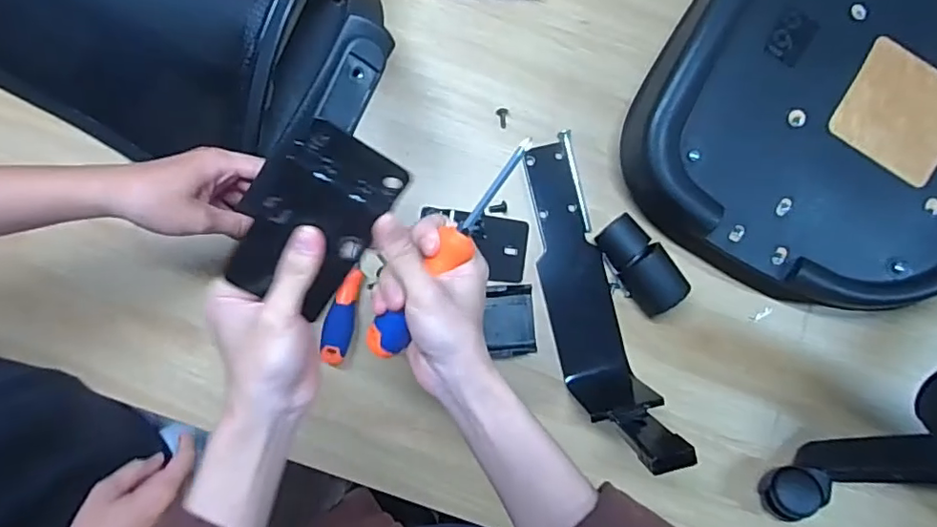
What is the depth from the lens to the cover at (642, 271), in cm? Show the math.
Opposite edges: (610, 222), (672, 308)
Actual size parallel to the image plane: about 11.8 cm
Apparent size = sqrt((672 - 610)^2 + (308 - 222)^2) = 106 px
Focal length: about 570 px
Depth = focal length * actual size / apparent size = 570 * 11.8 / 106 = 63.5 cm
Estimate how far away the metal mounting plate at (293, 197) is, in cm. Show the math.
Opposite edges: (356, 138), (256, 297)
Actual size parallel to the image plane: about 12.0 cm
Apparent size = sqrt((356 - 256)^2 + (297 - 138)^2) = 188 px
Depth = focal length * actual size / apparent size = 570 * 12.0 / 188 = 36.4 cm
